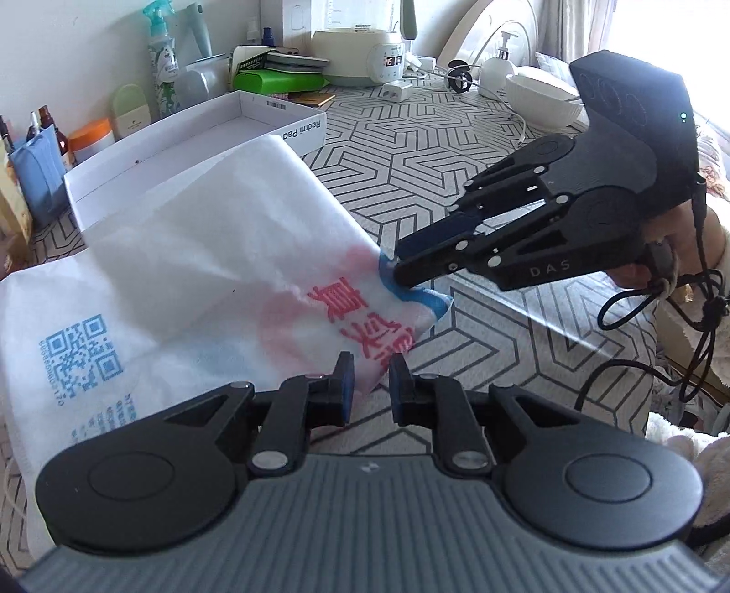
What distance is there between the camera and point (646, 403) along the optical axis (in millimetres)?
166

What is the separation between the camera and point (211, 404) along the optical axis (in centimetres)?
8.2

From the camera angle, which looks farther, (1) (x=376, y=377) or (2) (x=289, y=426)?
(1) (x=376, y=377)

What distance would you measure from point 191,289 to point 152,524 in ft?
0.568

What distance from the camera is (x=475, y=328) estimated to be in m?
0.211

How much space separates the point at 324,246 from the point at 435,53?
1.155m

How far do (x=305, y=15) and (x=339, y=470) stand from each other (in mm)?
690

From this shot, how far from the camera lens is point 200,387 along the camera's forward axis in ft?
0.510

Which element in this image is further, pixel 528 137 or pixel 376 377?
pixel 528 137

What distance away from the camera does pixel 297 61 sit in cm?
45.7

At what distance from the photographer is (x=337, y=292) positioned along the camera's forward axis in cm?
20.1

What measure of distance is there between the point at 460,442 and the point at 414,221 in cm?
23.6

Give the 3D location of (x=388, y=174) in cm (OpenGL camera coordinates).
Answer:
(2.1, 11.2, -33.6)

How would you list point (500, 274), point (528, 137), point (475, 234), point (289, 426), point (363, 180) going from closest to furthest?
point (289, 426) < point (500, 274) < point (475, 234) < point (363, 180) < point (528, 137)

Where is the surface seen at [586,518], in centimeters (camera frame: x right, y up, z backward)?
(3.8, -4.1, -3.9)

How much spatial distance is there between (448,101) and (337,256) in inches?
18.81

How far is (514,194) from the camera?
20.1 centimetres

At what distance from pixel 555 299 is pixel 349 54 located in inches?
20.39

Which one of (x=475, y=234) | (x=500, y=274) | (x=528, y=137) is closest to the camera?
(x=500, y=274)

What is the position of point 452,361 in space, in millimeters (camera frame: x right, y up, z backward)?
(50, -46, -193)

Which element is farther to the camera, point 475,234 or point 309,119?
point 309,119

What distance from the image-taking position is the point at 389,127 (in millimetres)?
424

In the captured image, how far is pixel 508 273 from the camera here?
0.159 m
